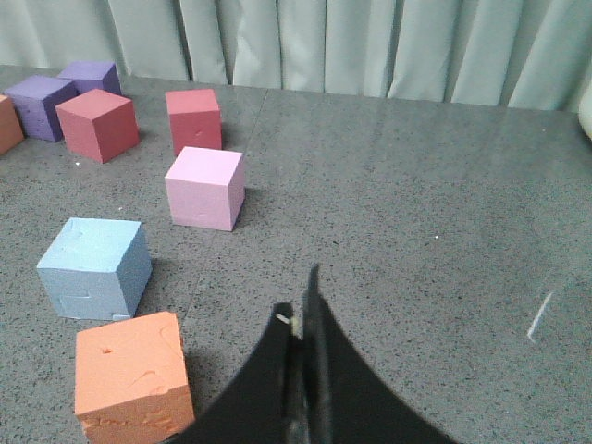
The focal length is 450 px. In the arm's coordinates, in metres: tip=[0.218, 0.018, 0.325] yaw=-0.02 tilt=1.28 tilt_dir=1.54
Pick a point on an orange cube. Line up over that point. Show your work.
Orange cube: pixel (132, 393)
Where the gripper would land: below the picture
Offset right in the picture ≈ -0.097 m
Offset up in the picture ≈ 0.077 m
Picture right, in the arm's axes = (cos(yaw), sin(yaw)) = (cos(-0.02), sin(-0.02)) = (1.000, -0.020)
Picture up, in the arm's axes = (-sin(yaw), cos(yaw)) = (0.020, 1.000)
Move = offset right * picture right + offset up * picture up = -0.097 * (1.000, -0.020) + 0.077 * (0.020, 1.000) = (-0.095, 0.079) m
New position = tip + move = (0.218, 0.018) + (-0.095, 0.079) = (0.123, 0.097) m
Length of the move = sqrt((-0.095)^2 + 0.079^2) = 0.124 m
Lined up to begin with (within 0.02 m)? 0.124 >= 0.02, so no
